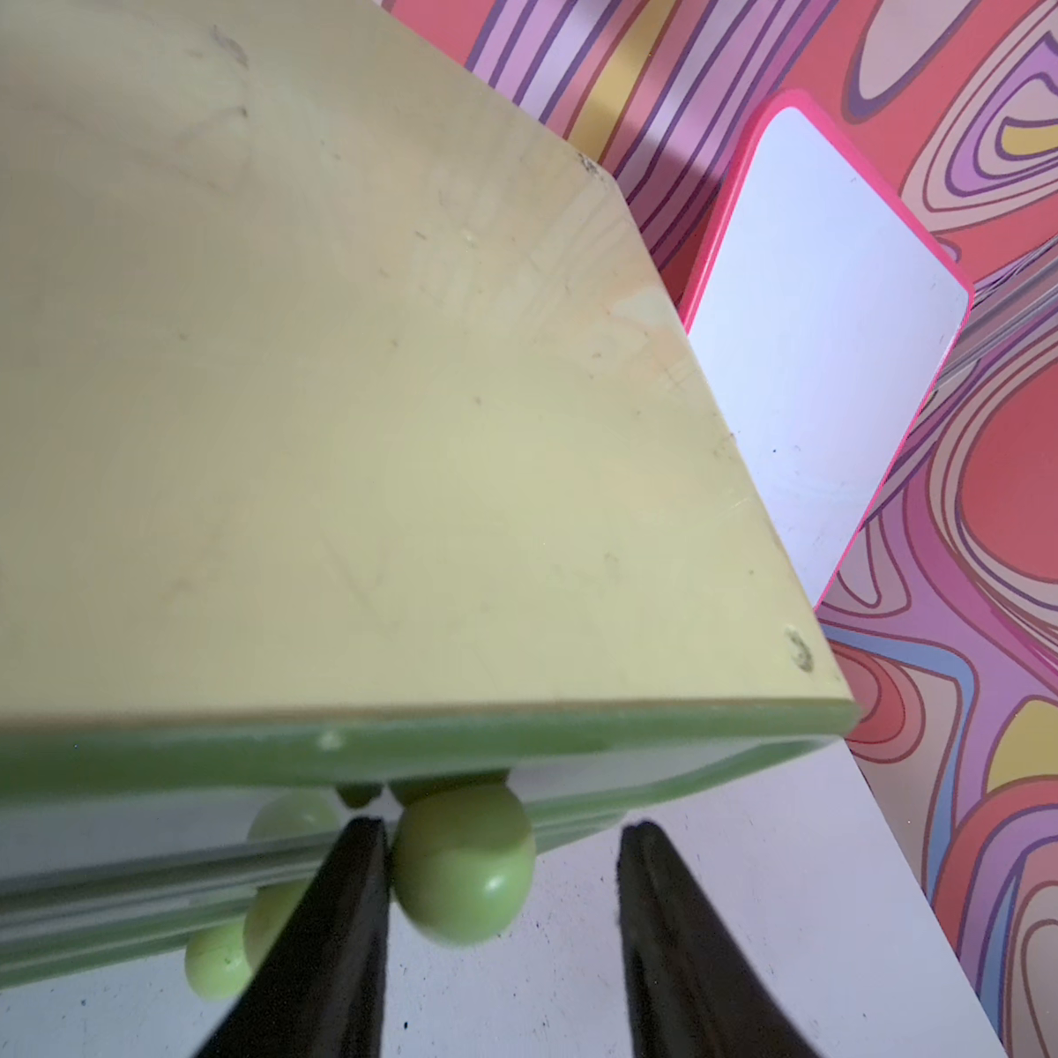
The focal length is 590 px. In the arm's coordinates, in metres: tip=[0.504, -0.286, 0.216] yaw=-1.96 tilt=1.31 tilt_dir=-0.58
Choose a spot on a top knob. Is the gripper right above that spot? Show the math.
Top knob: at (464, 869)
Spot straight below the gripper: (521, 853)
Offset right in the picture ≈ -0.011 m
Offset up in the picture ≈ -0.005 m
Picture right, in the arm's axes = (cos(yaw), sin(yaw)) = (cos(-1.96), sin(-1.96)) = (-0.379, -0.925)
Picture up, in the arm's axes = (-sin(yaw), cos(yaw)) = (0.925, -0.379)
Move = offset right · picture right + offset up · picture up = -0.011 · (-0.379, -0.925) + (-0.005) · (0.925, -0.379) = (0.000, 0.012) m
Target = tip + move = (0.504, -0.286) + (0.000, 0.012) = (0.504, -0.274) m
Length of the move = √(0.000² + 0.012²) = 0.012 m
Lined up (within 0.02 m)? 0.012 < 0.02, so yes
